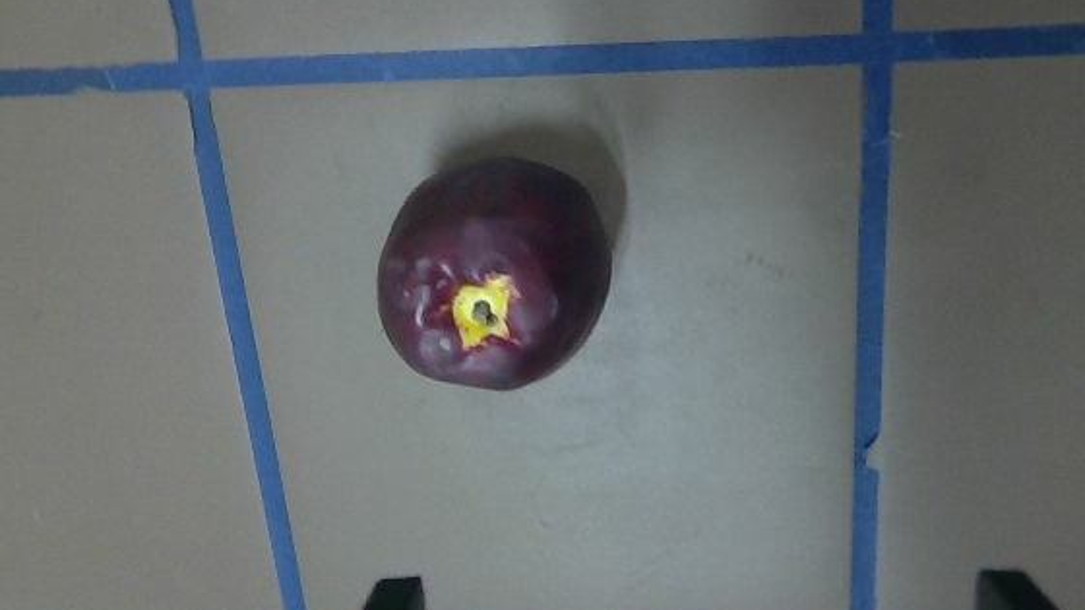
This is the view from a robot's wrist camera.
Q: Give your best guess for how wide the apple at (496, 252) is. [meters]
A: Just about 0.071 m.
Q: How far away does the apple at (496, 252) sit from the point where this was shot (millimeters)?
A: The apple at (496, 252) sits about 258 mm away.
